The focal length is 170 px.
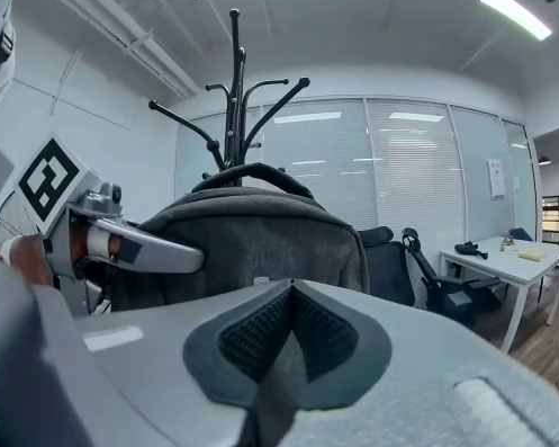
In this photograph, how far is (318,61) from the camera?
1.315 m

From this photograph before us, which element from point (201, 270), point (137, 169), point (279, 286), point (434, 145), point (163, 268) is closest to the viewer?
point (279, 286)

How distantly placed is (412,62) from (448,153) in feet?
3.873

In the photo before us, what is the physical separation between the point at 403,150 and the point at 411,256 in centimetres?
98.4

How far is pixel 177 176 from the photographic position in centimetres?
180.6

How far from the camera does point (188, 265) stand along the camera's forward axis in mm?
143

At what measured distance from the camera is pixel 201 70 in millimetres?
1578

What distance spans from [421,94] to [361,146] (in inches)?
40.55

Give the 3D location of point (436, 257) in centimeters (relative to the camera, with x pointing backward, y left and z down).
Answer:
(-130.3, -154.7, 39.2)

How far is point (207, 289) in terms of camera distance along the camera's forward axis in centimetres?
15.3

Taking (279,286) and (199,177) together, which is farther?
(199,177)

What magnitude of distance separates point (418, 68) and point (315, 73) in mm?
1284

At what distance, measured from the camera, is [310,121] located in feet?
4.684

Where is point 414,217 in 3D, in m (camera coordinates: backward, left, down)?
(-1.315, -1.252, -0.018)

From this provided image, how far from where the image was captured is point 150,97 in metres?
1.457

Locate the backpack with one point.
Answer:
(253, 238)

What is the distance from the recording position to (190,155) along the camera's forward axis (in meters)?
1.739

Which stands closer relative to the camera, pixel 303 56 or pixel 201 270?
pixel 201 270
